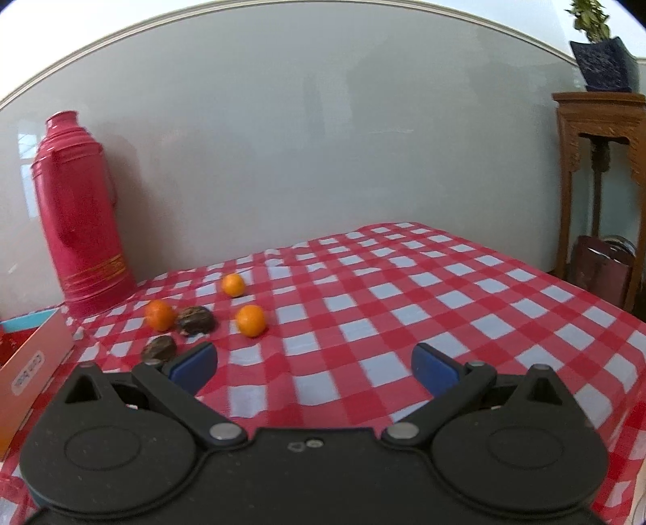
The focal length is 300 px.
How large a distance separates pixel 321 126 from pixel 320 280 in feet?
1.075

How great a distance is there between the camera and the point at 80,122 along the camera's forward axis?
0.416 metres

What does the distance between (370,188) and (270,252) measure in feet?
0.804

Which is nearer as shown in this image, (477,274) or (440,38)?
(477,274)

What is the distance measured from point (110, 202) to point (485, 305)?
58.7cm

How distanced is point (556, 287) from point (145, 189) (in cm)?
67.8

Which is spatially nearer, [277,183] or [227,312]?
[227,312]

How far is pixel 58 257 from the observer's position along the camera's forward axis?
36.2 cm

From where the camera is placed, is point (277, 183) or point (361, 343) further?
point (277, 183)

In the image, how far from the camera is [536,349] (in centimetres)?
19.1

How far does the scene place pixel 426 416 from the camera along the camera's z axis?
0.061 m

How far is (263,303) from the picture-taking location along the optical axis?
36.1 centimetres

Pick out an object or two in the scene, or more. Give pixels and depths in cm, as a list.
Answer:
- checked tablecloth (404, 291): 33.5 cm
- scattered small oranges (250, 320): 28.6 cm

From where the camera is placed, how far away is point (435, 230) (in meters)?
0.535

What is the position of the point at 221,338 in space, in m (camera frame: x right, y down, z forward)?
(-0.099, 0.067, 0.300)

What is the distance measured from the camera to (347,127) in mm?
550

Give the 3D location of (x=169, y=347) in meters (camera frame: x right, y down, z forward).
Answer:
(-0.139, 0.069, 0.255)

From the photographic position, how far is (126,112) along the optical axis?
0.442 metres
